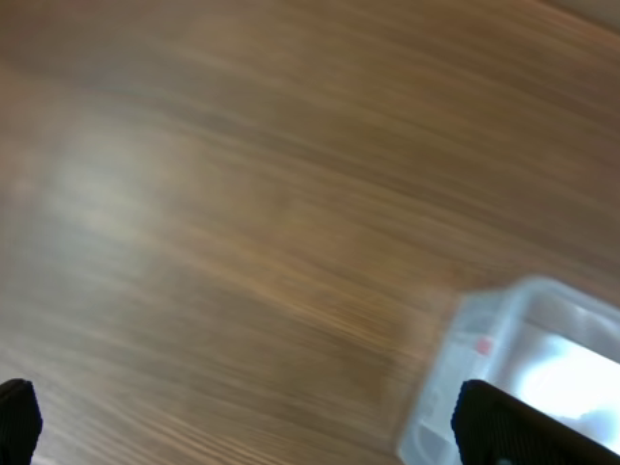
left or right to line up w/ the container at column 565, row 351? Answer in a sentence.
With respect to the fingers, the container at column 565, row 351 is located on the right.
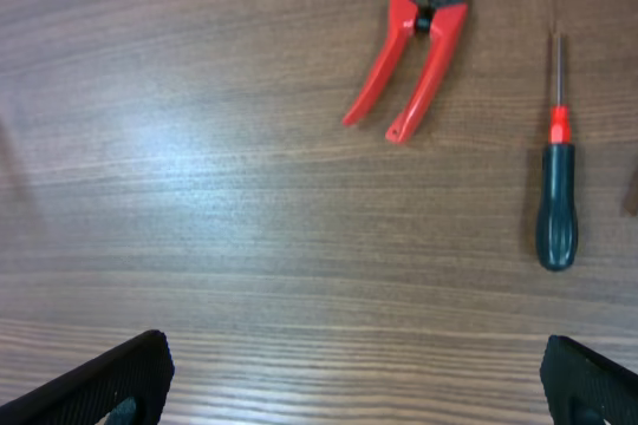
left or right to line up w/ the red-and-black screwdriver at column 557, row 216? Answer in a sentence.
With respect to the fingers, the red-and-black screwdriver at column 557, row 216 is located on the right.
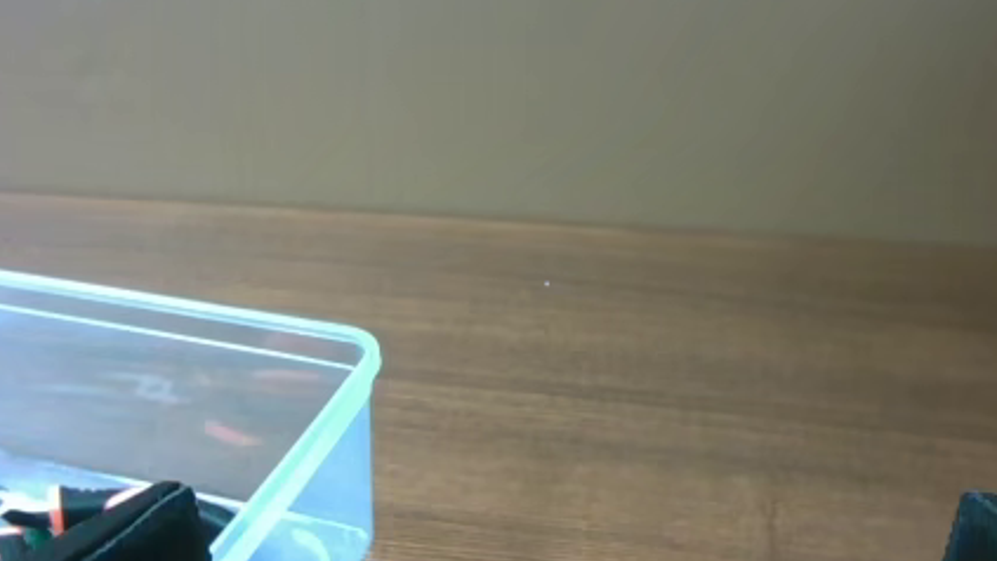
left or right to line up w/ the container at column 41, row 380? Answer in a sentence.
With respect to the fingers, the container at column 41, row 380 is located on the left.
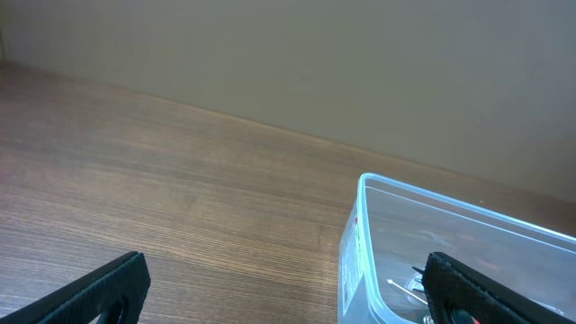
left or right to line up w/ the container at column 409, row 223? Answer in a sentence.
With respect to the fingers, the container at column 409, row 223 is located on the right.
